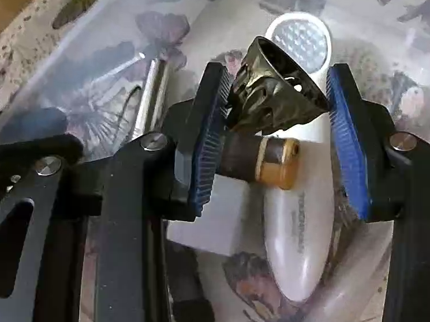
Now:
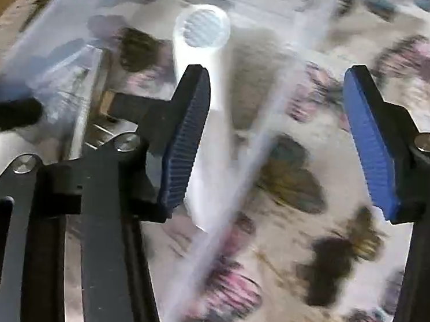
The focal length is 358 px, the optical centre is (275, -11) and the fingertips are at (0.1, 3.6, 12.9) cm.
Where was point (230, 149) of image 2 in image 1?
[328, 195]
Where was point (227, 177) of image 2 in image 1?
[324, 235]
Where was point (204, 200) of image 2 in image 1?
[293, 260]
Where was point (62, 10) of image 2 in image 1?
[110, 7]
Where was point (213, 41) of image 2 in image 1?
[313, 62]
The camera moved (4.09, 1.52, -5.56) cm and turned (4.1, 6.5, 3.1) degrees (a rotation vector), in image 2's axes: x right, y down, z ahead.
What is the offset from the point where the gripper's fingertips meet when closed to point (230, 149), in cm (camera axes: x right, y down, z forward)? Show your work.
Match in image 1: (328, 195)
Lens distortion: too large to triangulate
Estimated depth ≈ 19.1 cm
Right of the camera ≈ -2.6 cm
Down from the camera ≈ 9.2 cm
Offset = (right, down, depth) - fingertips = (-2.6, 9.2, 19.1) - (0.1, 3.6, 12.9) = (-2.7, 5.6, 6.2) cm
Between the fingers? no
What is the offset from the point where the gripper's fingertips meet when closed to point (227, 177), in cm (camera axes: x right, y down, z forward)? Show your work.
Match in image 1: (324, 235)
Lens distortion: too large to triangulate
Estimated depth ≈ 18.1 cm
Right of the camera ≈ -2.7 cm
Down from the camera ≈ 10.6 cm
Offset = (right, down, depth) - fingertips = (-2.7, 10.6, 18.1) - (0.1, 3.6, 12.9) = (-2.8, 7.0, 5.2) cm
Between the fingers? no
